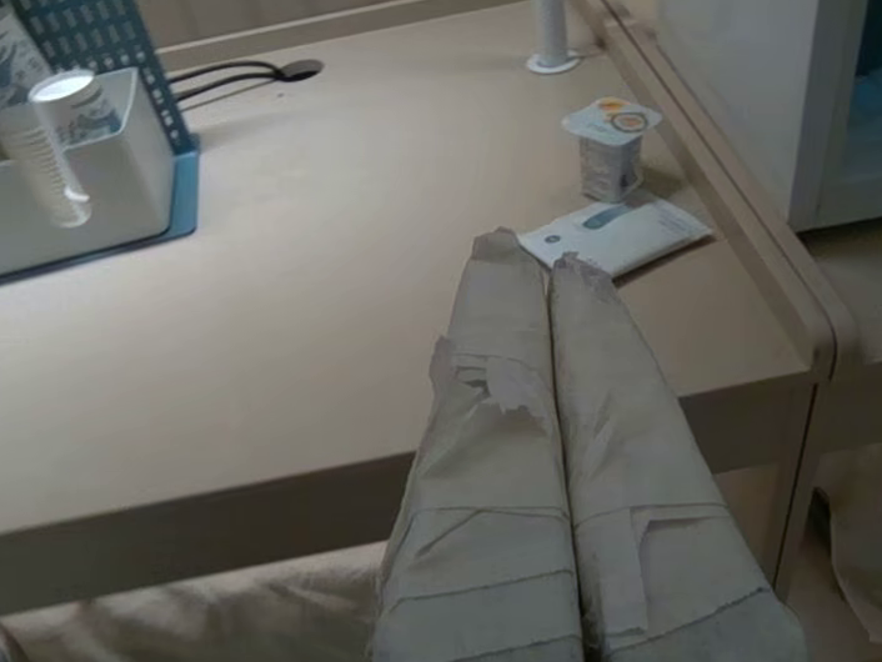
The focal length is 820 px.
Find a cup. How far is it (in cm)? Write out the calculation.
Location: (73, 105)
Edge pixels: (55, 74), (92, 139)
Span in the image = sqrt((92 - 55)^2 + (139 - 74)^2) = 75 px
True span: about 6.0 cm
Distance = focal length * true span / span in the image = 820 * 6.0 / 75 = 65.6 cm
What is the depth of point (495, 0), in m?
1.002
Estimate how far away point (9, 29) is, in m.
0.675
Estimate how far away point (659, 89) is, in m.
0.742
